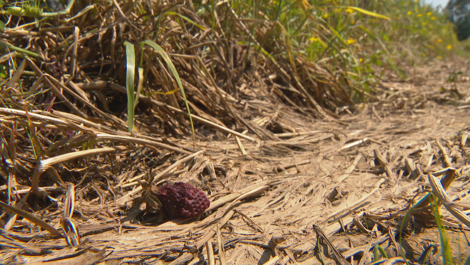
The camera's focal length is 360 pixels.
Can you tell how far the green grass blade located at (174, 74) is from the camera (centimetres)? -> Around 34.0cm
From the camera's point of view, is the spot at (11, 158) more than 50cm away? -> No
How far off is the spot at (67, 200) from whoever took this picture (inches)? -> Around 11.4in
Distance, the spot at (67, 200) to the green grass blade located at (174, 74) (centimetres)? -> Around 14.4cm
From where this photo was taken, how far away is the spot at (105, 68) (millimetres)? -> Around 439mm
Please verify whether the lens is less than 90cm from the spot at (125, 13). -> Yes
